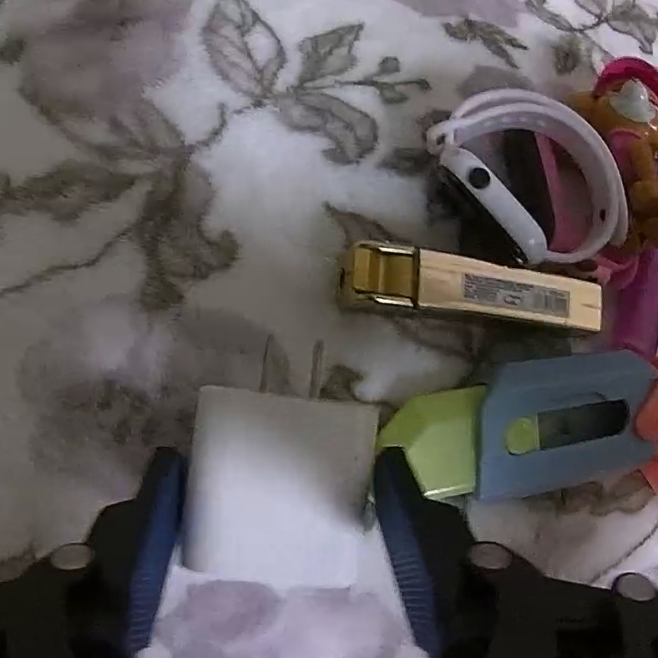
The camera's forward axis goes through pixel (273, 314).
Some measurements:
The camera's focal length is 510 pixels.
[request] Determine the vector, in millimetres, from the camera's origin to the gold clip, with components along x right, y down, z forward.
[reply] (51, -10, 126)
